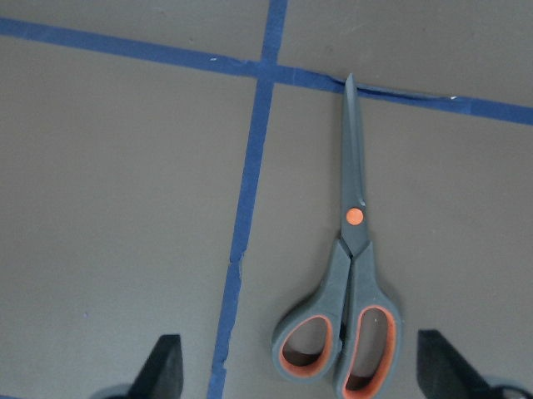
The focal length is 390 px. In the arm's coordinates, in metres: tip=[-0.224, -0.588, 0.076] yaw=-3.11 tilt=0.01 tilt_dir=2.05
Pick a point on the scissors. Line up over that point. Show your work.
Scissors: at (348, 282)
Spot straight below the gripper: (287, 278)
Offset right in the picture ≈ 0.037 m
Offset up in the picture ≈ -0.002 m
Picture right, in the arm's axes = (cos(yaw), sin(yaw)) = (cos(-3.11), sin(-3.11)) = (-1.000, -0.032)
Picture up, in the arm's axes = (-sin(yaw), cos(yaw)) = (0.032, -1.000)
Move = offset right · picture right + offset up · picture up = 0.037 · (-1.000, -0.032) + (-0.002) · (0.032, -1.000) = (-0.037, 0.001) m
Goal = tip + move = (-0.224, -0.588) + (-0.037, 0.001) = (-0.261, -0.587) m
Length of the move = √((-0.037)² + 0.001²) = 0.037 m
Lined up already (within 0.02 m)? 0.037 ≥ 0.02, so no
